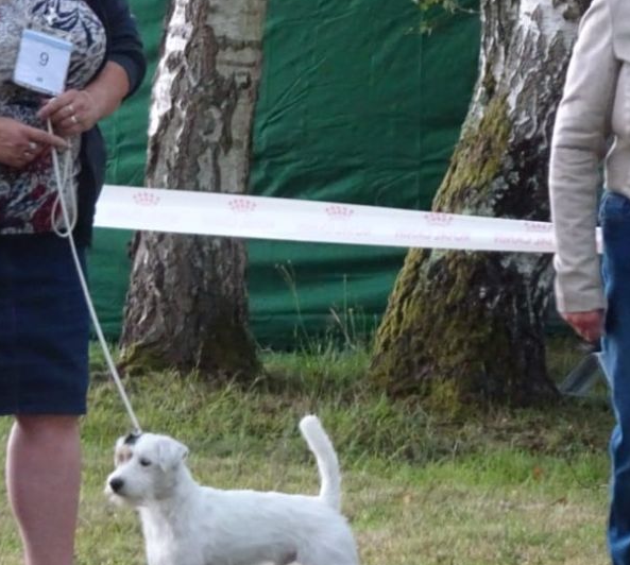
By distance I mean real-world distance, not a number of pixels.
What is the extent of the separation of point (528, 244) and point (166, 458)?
17.8 ft

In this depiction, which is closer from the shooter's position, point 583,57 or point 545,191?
point 583,57

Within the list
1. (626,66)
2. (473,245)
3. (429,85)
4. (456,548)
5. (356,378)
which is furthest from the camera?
(429,85)

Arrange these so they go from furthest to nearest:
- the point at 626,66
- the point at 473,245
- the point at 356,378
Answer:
the point at 356,378, the point at 473,245, the point at 626,66

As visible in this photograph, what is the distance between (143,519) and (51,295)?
0.51 metres

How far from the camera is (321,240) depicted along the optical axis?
13843 millimetres

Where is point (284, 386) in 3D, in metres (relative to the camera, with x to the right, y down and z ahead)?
(-0.11, 0.38, 15.38)

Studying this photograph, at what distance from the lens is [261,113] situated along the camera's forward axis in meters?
18.5

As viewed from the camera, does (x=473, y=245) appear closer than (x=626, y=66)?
No

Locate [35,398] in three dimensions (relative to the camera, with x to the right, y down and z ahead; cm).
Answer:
(-53, 22, 796)

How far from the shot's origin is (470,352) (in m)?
14.8

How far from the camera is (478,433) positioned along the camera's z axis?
14159mm

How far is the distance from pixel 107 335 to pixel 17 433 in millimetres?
10662

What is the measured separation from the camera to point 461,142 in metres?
15.4

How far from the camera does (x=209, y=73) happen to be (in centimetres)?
1506

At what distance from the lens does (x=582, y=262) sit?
788cm

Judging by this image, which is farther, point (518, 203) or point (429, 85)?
point (429, 85)

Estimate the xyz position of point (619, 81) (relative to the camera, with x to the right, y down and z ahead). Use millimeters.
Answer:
(565, -373, 7787)

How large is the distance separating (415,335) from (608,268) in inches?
276

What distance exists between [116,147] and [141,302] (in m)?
3.21

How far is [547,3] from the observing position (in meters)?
14.7

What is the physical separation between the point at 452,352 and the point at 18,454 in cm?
685

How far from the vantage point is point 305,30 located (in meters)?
18.5
